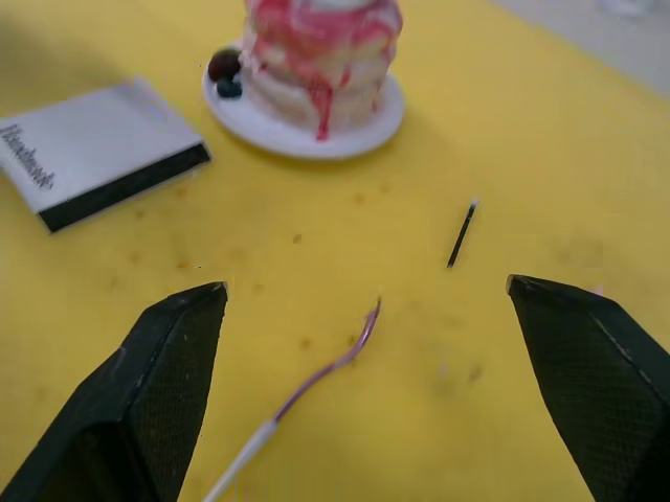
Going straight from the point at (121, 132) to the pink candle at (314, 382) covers 16.0 centimetres.
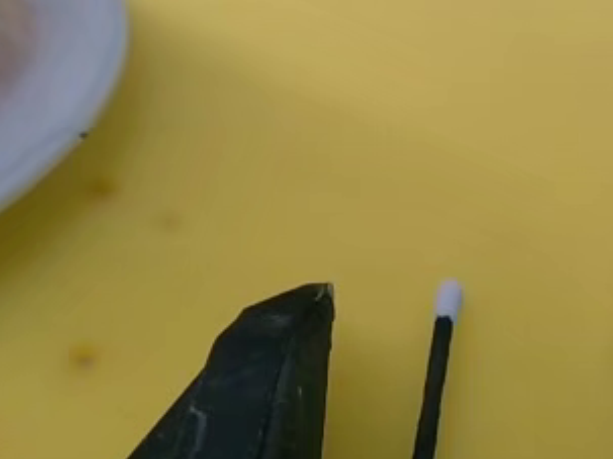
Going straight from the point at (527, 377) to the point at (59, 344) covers 6.6 centimetres.
